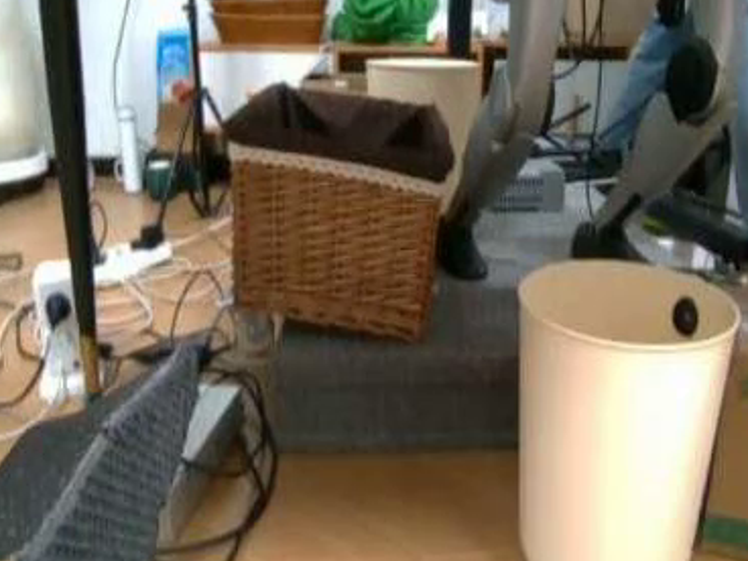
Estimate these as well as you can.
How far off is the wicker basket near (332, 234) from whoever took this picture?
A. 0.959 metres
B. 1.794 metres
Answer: A.
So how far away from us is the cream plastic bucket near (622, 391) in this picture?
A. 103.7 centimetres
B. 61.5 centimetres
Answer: B.
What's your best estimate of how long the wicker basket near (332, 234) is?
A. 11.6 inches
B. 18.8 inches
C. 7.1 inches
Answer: A.
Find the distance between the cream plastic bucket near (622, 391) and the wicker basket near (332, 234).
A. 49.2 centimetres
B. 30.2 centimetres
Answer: A.
